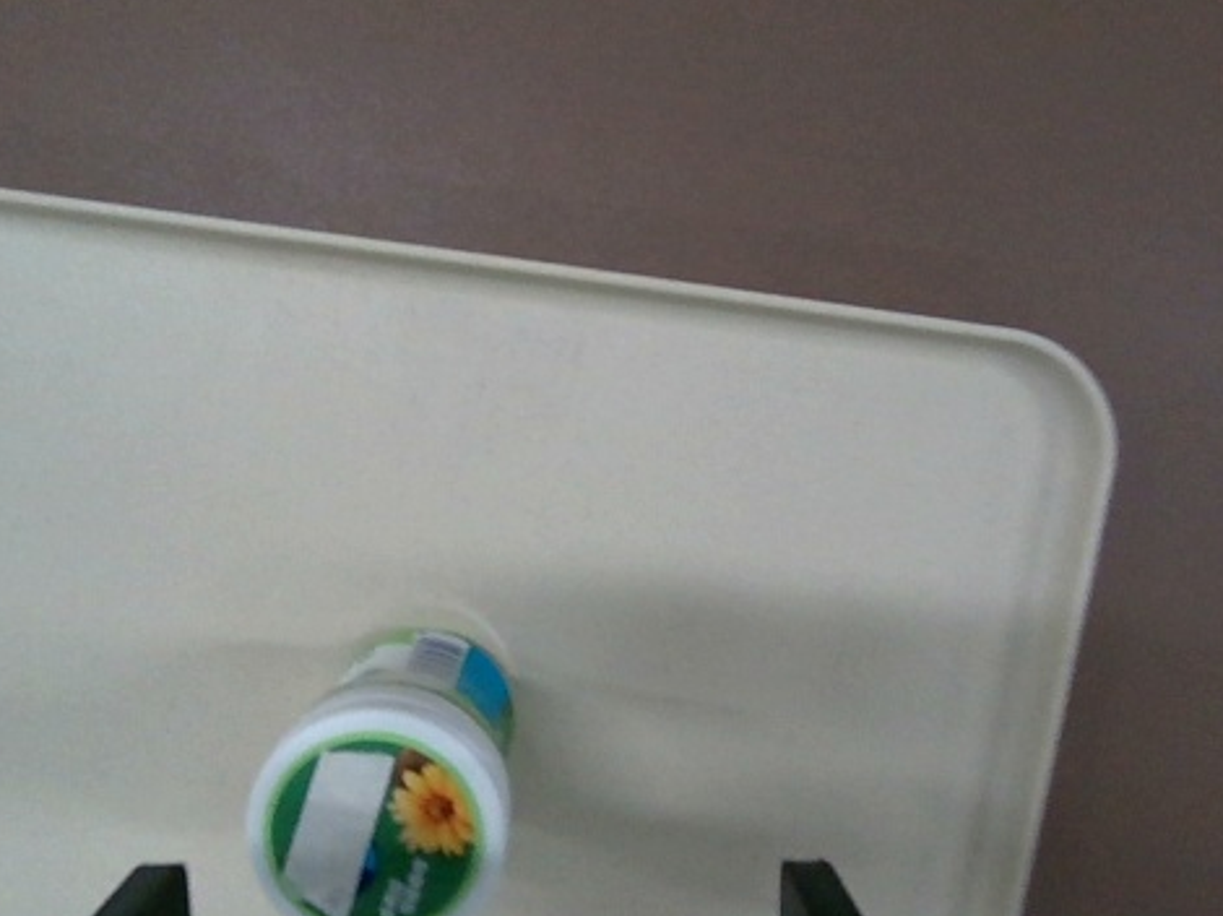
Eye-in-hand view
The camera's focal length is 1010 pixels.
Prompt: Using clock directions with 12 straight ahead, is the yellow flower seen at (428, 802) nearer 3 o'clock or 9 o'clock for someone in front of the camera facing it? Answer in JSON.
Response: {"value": "3 o'clock"}

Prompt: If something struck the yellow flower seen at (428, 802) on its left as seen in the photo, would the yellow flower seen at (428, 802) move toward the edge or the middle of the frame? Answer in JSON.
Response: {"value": "the middle"}

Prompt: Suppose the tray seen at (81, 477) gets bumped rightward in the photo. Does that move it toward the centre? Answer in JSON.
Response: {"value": "yes"}

